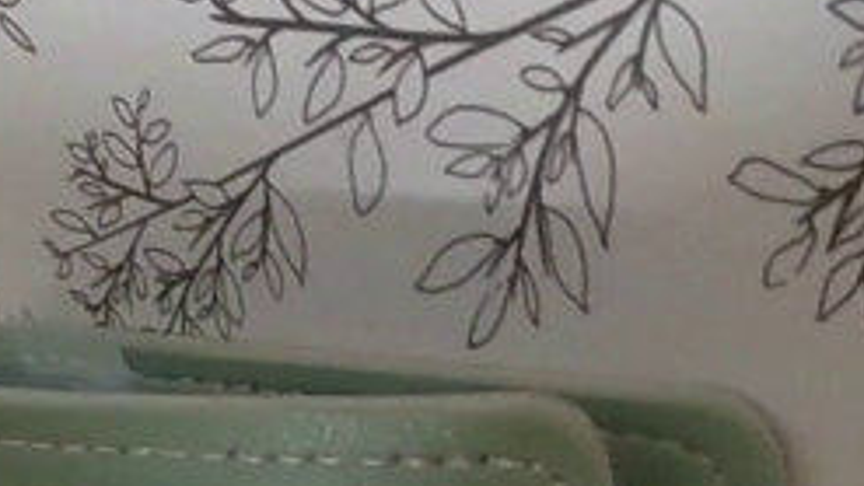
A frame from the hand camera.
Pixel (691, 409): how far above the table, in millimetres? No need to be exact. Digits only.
0
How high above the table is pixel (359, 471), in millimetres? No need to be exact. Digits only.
18
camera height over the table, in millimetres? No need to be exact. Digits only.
81
